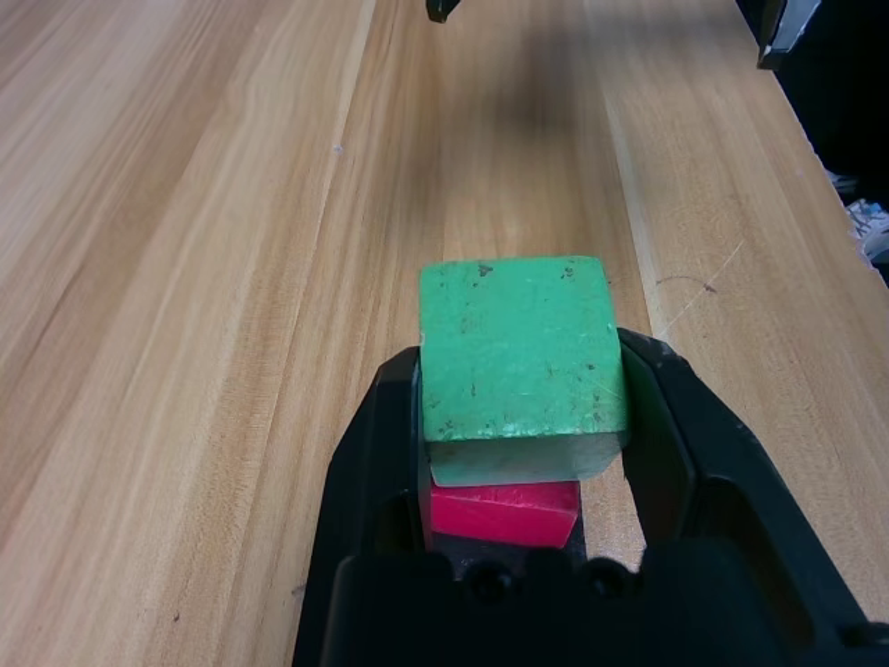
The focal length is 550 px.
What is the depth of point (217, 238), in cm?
24.3
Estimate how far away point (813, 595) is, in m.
0.07
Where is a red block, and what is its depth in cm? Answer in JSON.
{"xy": [529, 514], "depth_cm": 13.4}
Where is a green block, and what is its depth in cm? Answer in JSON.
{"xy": [520, 348], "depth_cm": 11.6}
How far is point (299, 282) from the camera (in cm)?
22.6
